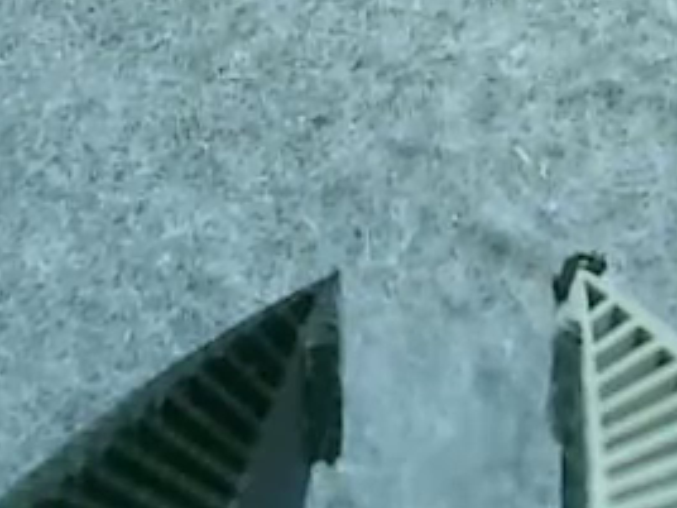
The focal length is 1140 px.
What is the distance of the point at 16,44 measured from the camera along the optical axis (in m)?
0.198

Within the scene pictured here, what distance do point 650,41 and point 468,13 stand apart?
0.093 ft

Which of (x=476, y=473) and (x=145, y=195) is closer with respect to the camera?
(x=476, y=473)

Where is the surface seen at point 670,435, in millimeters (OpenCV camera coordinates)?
(30, 16, 106)

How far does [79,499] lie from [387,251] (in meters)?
0.080

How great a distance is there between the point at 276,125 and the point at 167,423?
0.080 m

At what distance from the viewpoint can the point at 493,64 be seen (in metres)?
0.172

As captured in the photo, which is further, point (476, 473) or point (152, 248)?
point (152, 248)

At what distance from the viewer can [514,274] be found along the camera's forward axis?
0.539ft

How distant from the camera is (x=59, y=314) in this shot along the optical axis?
0.183 metres

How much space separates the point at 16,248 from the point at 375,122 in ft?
0.204

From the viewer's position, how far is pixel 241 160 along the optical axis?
0.181m

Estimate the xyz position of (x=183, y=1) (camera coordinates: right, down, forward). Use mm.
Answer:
(-26, -43, 191)

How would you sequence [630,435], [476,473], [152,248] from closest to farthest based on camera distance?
[630,435]
[476,473]
[152,248]

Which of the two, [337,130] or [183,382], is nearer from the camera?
[183,382]

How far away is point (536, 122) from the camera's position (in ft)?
0.552

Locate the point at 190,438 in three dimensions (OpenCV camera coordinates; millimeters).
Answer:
(-14, 17, 108)

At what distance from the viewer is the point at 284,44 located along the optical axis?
0.184 m

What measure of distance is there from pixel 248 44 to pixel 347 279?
4.4 cm

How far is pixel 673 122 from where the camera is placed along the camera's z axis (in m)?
0.162

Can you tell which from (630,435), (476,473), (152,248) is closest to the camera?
(630,435)

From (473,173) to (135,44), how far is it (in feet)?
0.208

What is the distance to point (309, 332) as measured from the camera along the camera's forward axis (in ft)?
0.417
